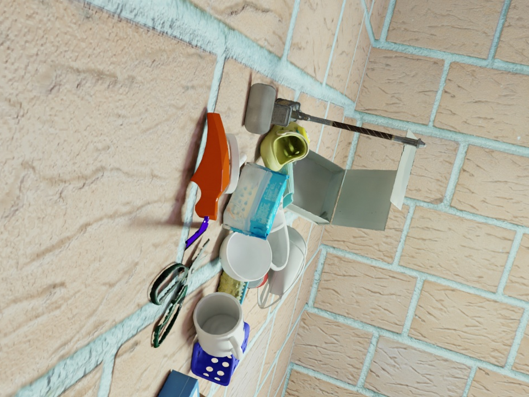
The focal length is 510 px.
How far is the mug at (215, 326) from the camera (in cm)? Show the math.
Edge pixels: (218, 292), (218, 357)
True span ≈ 12.3 cm
Apparent span = 357 - 292 = 65 px
Depth = focal length * true span / apparent span = 510 * 12.3 / 65 = 96.5 cm
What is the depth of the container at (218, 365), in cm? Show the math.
Edge pixels: (245, 322), (220, 385)
True span ≈ 13.9 cm
Apparent span = sqrt((245 - 220)^2 + (385 - 322)^2) = 68 px
Depth = focal length * true span / apparent span = 510 * 13.9 / 68 = 104.2 cm
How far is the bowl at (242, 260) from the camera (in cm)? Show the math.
Edge pixels: (219, 256), (272, 256)
True span ≈ 10.4 cm
Apparent span = 272 - 219 = 53 px
Depth = focal length * true span / apparent span = 510 * 10.4 / 53 = 100.1 cm
